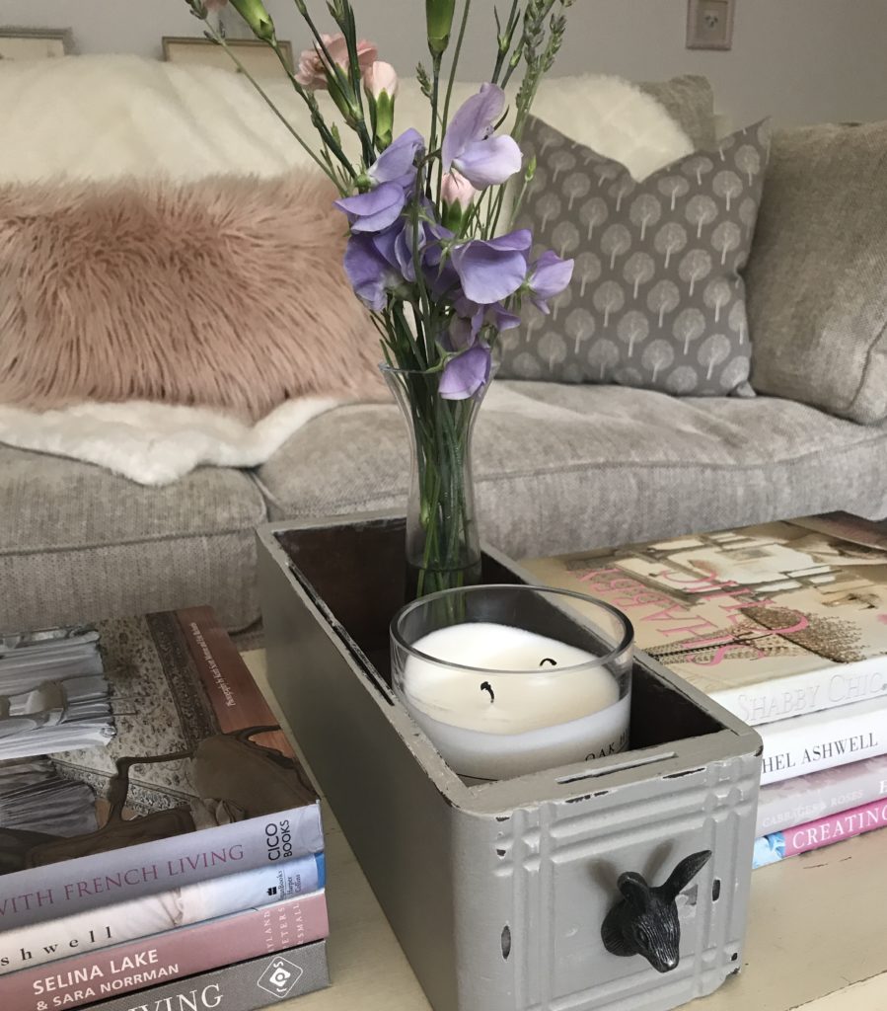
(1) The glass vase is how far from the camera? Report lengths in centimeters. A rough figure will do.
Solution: 82cm
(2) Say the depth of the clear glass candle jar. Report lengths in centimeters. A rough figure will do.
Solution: 69cm
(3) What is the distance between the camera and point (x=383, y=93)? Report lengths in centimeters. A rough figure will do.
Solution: 75cm
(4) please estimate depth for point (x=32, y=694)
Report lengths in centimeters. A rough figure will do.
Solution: 80cm
